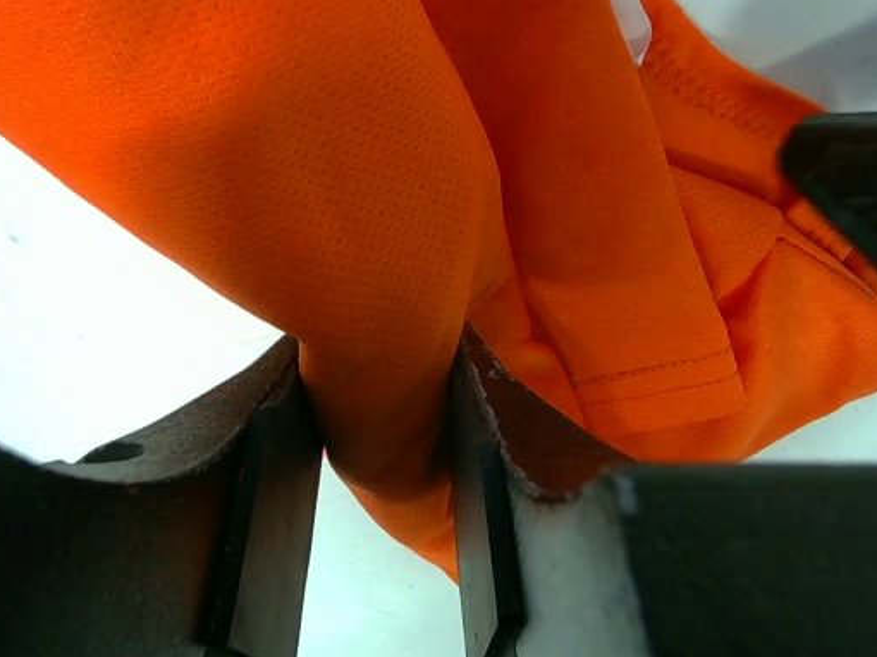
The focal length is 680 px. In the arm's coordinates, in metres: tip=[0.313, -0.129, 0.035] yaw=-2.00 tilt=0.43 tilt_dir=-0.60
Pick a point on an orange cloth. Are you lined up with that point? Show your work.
Orange cloth: at (327, 62)
Going straight down, the gripper lands at: (388, 332)
Offset right in the image ≈ -0.008 m
Offset up in the image ≈ 0.063 m
Image right, in the arm's axes = (cos(yaw), sin(yaw)) = (cos(-2.00), sin(-2.00)) = (-0.416, -0.909)
Image up, in the arm's axes = (-sin(yaw), cos(yaw)) = (0.909, -0.416)
Move = offset right × image right + offset up × image up = -0.008 × (-0.416, -0.909) + 0.063 × (0.909, -0.416) = (0.061, -0.019) m
New position = tip + move = (0.313, -0.129) + (0.061, -0.019) = (0.374, -0.148) m
Length of the move = √(0.061² + (-0.019)²) = 0.064 m
Lined up (within 0.02 m)? 0.064 ≥ 0.02, so no
